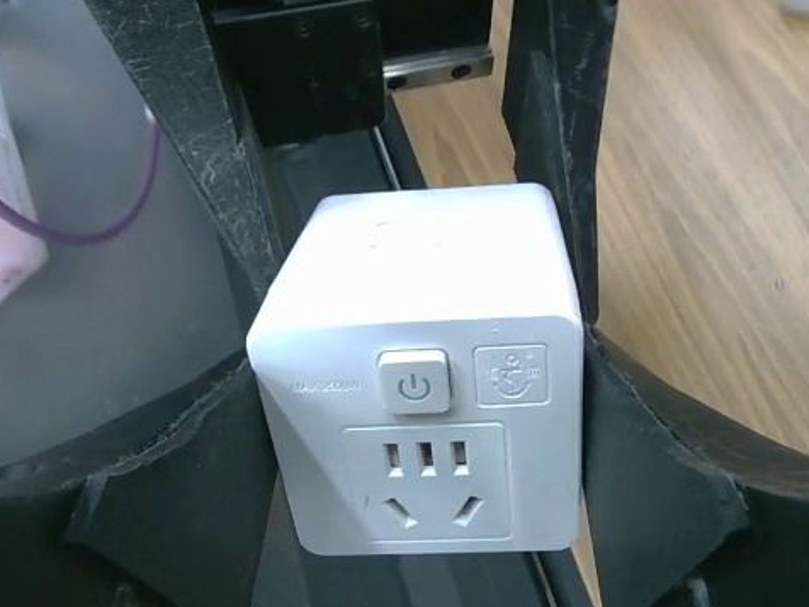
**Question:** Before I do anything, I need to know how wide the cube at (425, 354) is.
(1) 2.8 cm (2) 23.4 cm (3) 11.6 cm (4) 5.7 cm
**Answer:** (4) 5.7 cm

